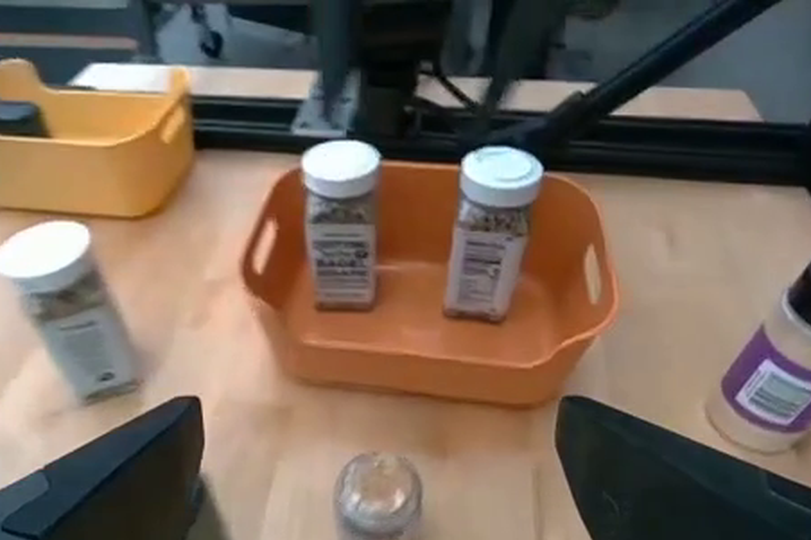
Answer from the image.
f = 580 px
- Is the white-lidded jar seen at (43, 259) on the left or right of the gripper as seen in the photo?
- Easy: left.
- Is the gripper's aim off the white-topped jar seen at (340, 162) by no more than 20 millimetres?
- No.
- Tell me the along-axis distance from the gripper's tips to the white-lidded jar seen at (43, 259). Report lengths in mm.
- 192 millimetres along the approach axis.
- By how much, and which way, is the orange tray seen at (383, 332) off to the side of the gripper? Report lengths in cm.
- Maybe 2.9 centimetres to the right.
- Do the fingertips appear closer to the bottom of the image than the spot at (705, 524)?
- No.
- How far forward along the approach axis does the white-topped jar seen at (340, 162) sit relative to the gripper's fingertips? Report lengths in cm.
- About 25.2 centimetres along the axis.
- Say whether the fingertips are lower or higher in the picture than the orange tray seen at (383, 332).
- The fingertips are lower in the picture.
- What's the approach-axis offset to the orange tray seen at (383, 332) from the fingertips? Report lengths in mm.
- Still 267 millimetres.
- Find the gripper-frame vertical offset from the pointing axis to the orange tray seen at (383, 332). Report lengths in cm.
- Shift 8.0 centimetres down.
